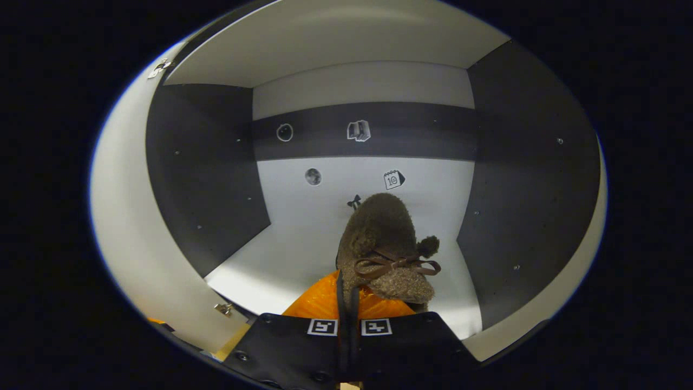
Can you tell me which is farther away, the spot at pixel (383, 260) or the spot at pixel (372, 96)? Answer in a sentence.
The farther one is the spot at pixel (372, 96).
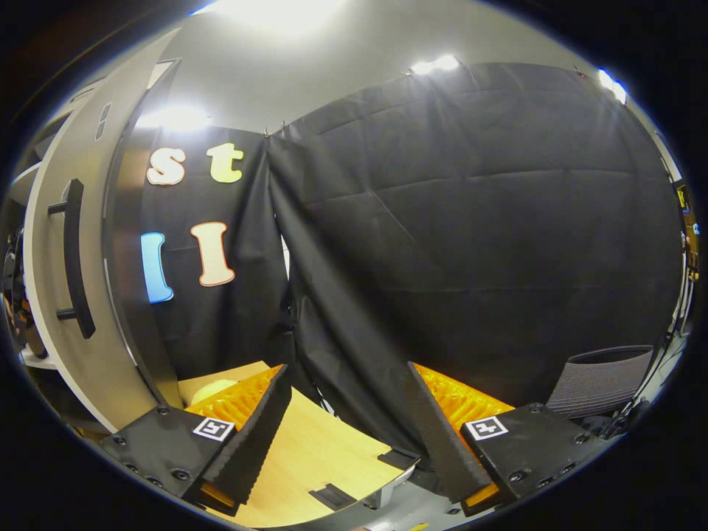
Can you tell me which is farther away, the spot at pixel (492, 380) or the spot at pixel (342, 409)? Answer in a sentence.
The farther one is the spot at pixel (342, 409).
